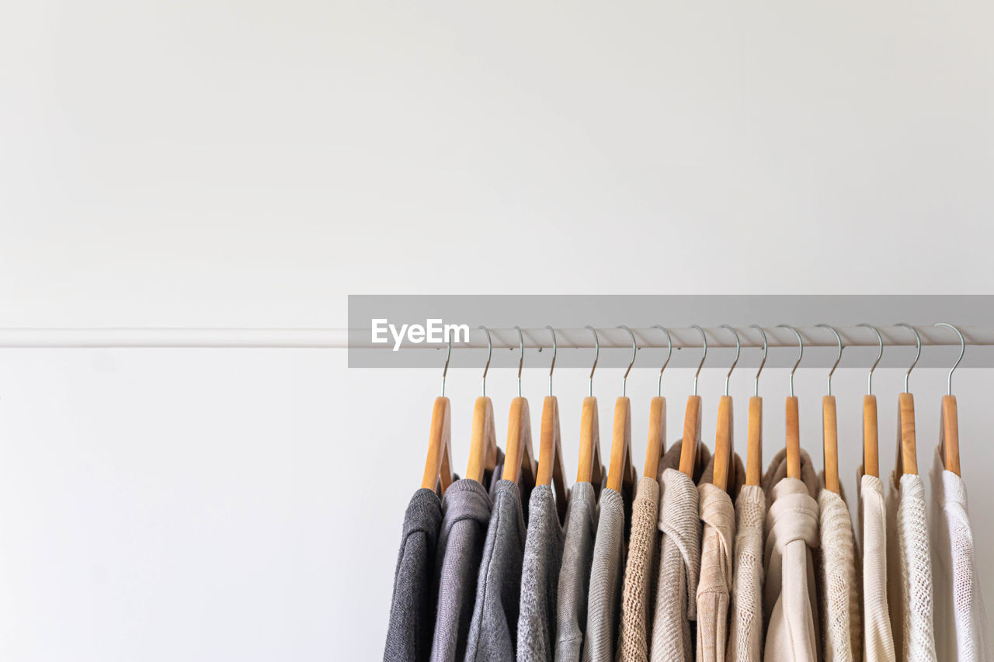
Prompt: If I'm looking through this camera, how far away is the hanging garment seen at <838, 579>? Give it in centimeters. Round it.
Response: That's 143 cm.

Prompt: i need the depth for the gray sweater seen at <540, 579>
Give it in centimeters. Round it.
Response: I'd estimate 141 cm.

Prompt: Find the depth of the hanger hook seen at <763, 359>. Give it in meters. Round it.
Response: I'd say 1.58 m.

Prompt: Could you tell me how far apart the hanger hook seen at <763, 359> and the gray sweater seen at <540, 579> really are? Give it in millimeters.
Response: Somewhere around 434 mm.

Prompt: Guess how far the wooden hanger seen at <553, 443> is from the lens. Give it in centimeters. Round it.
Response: Roughly 157 cm.

